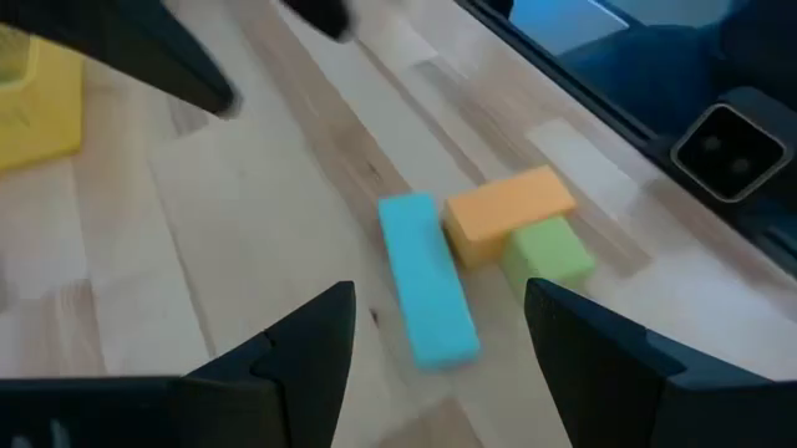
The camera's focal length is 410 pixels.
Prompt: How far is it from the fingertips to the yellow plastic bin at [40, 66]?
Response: around 27 cm

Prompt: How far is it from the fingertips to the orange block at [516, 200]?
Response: around 11 cm

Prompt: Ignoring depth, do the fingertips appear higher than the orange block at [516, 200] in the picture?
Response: no

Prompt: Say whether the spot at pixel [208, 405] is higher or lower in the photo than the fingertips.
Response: lower

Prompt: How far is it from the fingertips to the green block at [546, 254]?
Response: around 9 cm

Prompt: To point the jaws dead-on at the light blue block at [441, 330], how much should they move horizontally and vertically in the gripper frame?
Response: right by 1 cm, down by 5 cm

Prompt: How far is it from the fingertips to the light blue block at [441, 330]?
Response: around 8 cm

